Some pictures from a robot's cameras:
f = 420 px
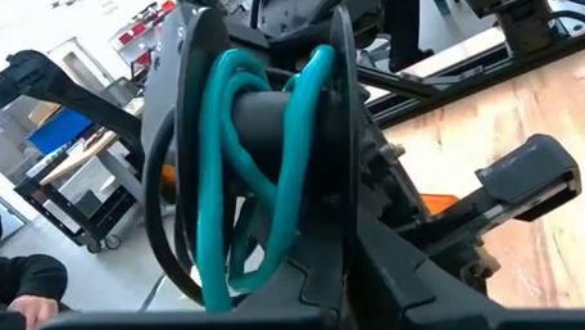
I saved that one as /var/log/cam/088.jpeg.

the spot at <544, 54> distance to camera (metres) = 0.50
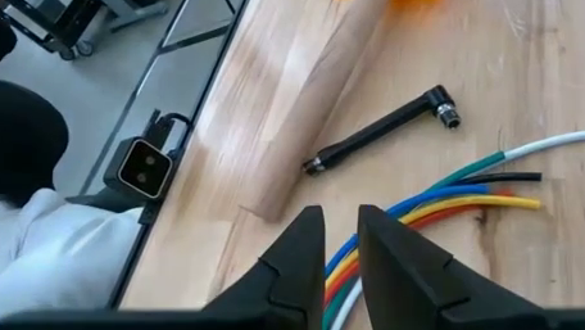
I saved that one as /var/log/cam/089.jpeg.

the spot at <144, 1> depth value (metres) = 3.02
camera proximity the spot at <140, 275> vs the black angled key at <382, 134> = black angled key at <382, 134>
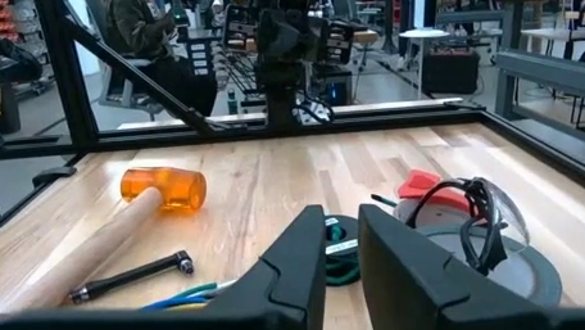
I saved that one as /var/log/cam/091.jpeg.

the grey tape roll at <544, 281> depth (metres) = 0.24
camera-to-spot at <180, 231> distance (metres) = 0.47
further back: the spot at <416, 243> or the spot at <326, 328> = spot at <326, 328>
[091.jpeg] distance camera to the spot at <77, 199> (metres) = 0.57
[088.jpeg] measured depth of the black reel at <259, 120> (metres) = 0.11
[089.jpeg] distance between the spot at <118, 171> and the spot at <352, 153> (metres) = 0.20
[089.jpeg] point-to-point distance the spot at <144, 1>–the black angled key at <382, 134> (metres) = 3.19
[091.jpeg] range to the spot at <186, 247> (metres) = 0.44
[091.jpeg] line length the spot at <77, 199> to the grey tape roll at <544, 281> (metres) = 0.55
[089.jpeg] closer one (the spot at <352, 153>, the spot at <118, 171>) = spot at <352, 153>
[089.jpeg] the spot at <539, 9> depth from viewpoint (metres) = 0.26
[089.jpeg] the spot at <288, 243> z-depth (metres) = 0.08
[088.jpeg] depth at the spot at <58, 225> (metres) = 3.33
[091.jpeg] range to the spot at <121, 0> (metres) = 2.40
